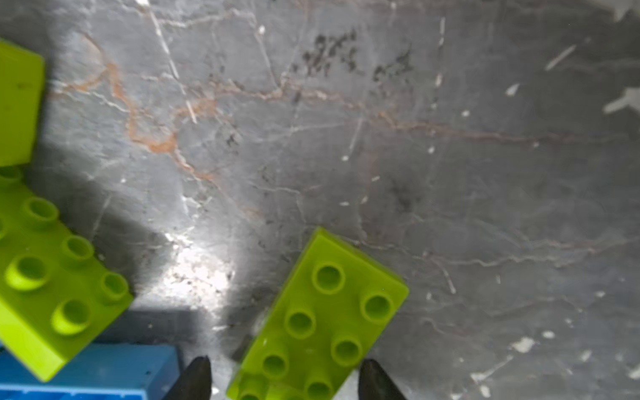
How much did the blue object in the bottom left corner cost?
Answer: Can't tell from the photo.
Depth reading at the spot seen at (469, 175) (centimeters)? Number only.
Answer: 9.0
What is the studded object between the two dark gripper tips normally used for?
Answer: It is a toy building brick, used for snapping together with others to build things.
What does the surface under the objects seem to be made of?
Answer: It looks like grey marble or a stone-patterned material.
